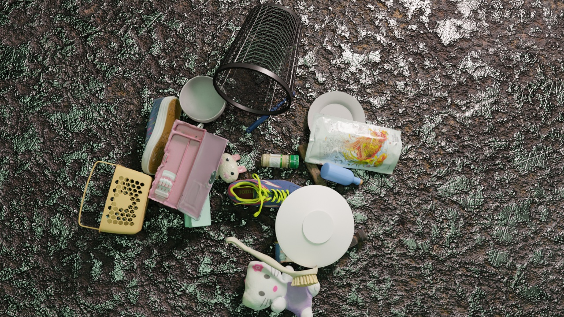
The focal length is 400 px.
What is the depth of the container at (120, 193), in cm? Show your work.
Edge pixels: (120, 164), (105, 232)
Physical size: about 19.0 cm
Size in pixels = sqrt((120 - 105)^2 + (232 - 164)^2) = 70 px
Depth = focal length * physical size / size in pixels = 400 * 19.0 / 70 = 108.6 cm
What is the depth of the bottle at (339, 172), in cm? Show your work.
Edge pixels: (321, 168), (362, 182)
Physical size: about 12.7 cm
Size in pixels = sqrt((362 - 321)^2 + (182 - 168)^2) = 43 px
Depth = focal length * physical size / size in pixels = 400 * 12.7 / 43 = 118.1 cm
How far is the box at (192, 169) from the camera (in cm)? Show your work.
Edge pixels: (202, 128), (173, 208)
Physical size: about 22.9 cm
Size in pixels = sqrt((202 - 173)^2 + (208 - 128)^2) = 85 px
Depth = focal length * physical size / size in pixels = 400 * 22.9 / 85 = 107.8 cm
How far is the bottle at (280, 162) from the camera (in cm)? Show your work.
Edge pixels: (261, 160), (298, 161)
Physical size: about 11.1 cm
Size in pixels = sqrt((298 - 261)^2 + (161 - 160)^2) = 37 px
Depth = focal length * physical size / size in pixels = 400 * 11.1 / 37 = 120.0 cm
